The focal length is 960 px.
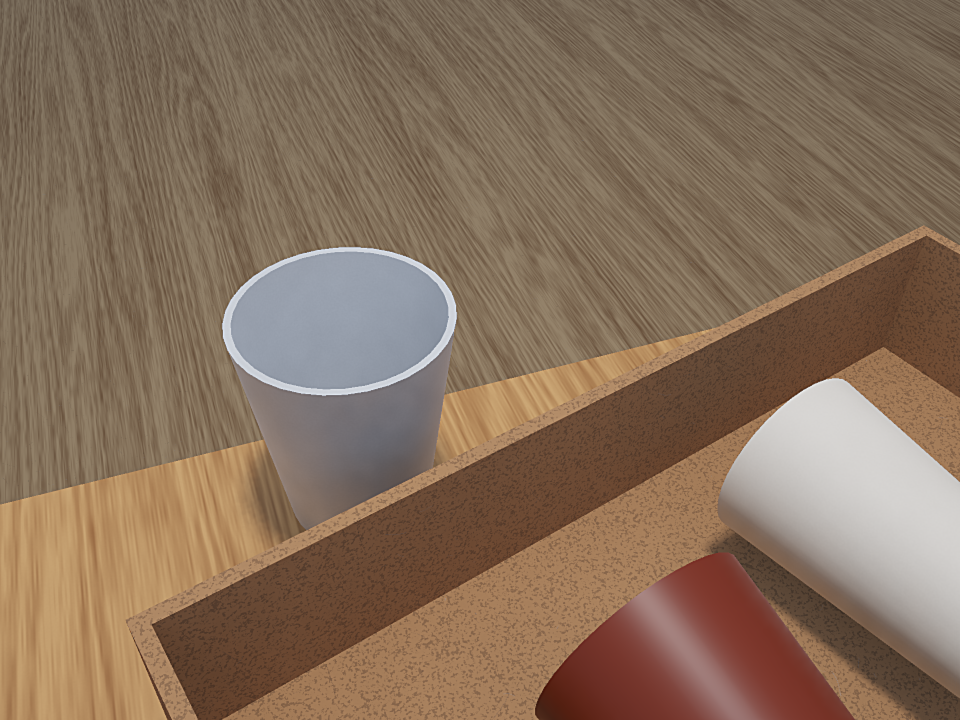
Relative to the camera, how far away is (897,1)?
2875 mm

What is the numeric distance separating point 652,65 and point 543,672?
7.813ft

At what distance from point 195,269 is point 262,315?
5.031 feet

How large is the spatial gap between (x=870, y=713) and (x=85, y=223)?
1.908 metres

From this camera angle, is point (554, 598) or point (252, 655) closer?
point (252, 655)

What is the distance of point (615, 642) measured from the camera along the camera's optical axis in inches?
9.97

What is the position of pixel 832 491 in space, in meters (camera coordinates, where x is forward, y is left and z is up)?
(0.354, -0.130, -0.048)

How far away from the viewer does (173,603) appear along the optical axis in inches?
12.12

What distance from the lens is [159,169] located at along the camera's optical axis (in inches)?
83.48

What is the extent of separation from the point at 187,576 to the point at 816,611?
261 mm

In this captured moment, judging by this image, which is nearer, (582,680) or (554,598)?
(582,680)

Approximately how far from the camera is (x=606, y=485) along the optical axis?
1.389 ft

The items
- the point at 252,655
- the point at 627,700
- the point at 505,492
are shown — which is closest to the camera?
the point at 627,700

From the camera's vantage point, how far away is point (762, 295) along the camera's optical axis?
1.806 m

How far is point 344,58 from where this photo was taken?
100.27 inches

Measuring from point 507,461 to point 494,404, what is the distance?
118mm

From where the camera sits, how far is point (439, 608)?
15.40 inches

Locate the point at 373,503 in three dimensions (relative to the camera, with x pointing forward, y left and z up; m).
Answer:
(0.339, 0.038, -0.051)

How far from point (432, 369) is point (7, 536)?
0.212 meters

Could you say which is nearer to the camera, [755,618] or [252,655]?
[755,618]

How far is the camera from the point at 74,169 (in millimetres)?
2117

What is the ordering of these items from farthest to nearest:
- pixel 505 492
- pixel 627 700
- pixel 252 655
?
1. pixel 505 492
2. pixel 252 655
3. pixel 627 700

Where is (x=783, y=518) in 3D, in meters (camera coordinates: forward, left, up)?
(0.365, -0.115, -0.060)
